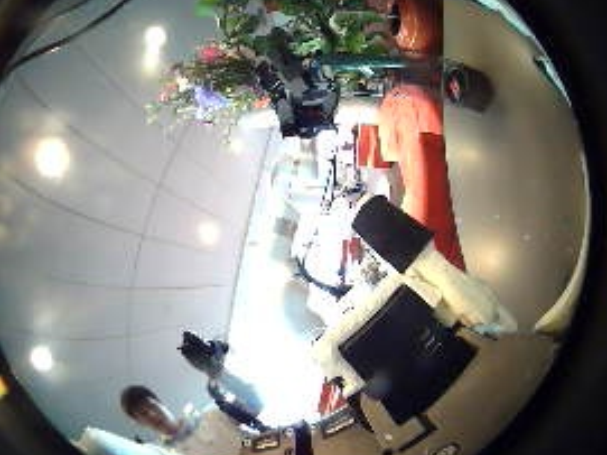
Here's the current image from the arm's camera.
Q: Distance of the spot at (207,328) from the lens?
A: 229.9 centimeters
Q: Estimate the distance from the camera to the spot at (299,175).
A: 48.3 centimeters
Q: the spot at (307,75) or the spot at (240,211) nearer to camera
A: The spot at (307,75)
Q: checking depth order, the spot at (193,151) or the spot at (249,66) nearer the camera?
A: The spot at (249,66)
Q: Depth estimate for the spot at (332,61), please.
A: 24.1 centimeters
